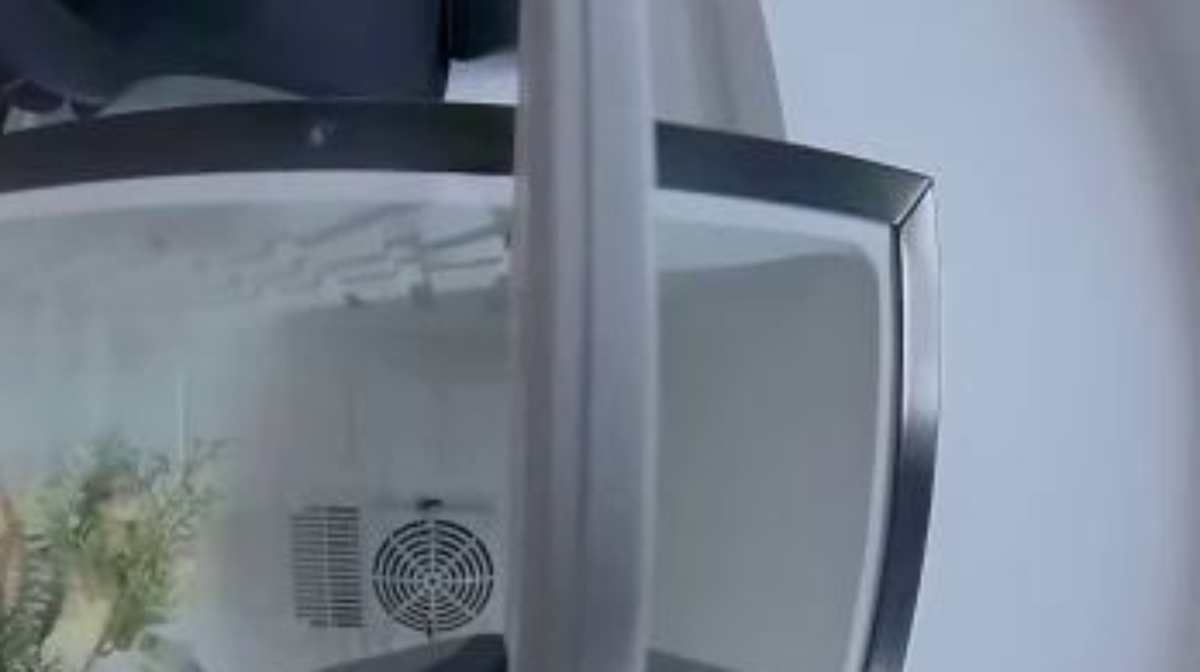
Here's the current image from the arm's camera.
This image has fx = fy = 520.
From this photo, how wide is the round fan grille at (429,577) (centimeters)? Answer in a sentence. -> The round fan grille at (429,577) has a width of 7.7 centimeters.
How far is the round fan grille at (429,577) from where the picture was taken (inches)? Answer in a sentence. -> From where the picture was taken, the round fan grille at (429,577) is about 12.9 inches away.
